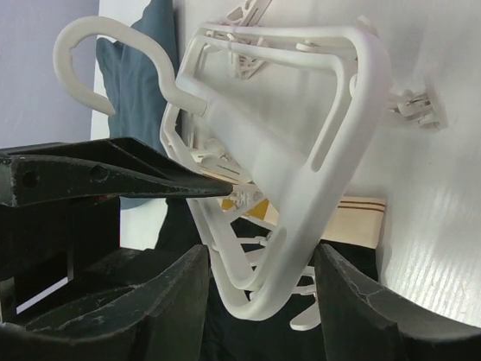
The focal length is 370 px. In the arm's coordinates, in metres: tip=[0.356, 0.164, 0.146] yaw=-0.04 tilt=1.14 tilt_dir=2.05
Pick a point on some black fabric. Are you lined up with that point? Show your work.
Black fabric: pixel (269, 358)
Spot straight below the gripper: (279, 248)
Offset right in the picture: about -0.141 m
Offset up in the picture: about -0.119 m
Picture right, in the arm's axes = (cos(yaw), sin(yaw)) = (cos(-0.04), sin(-0.04)) = (0.999, -0.040)
Picture up, in the arm's axes = (-sin(yaw), cos(yaw)) = (0.040, 0.999)
Move = offset right * picture right + offset up * picture up = -0.141 * (0.999, -0.040) + (-0.119) * (0.040, 0.999) = (-0.146, -0.113) m
New position = tip + move = (0.356, 0.164) + (-0.146, -0.113) = (0.210, 0.051) m
Length of the move = sqrt((-0.146)^2 + (-0.113)^2) = 0.185 m
Lined up (within 0.02 m)? 0.185 >= 0.02, so no
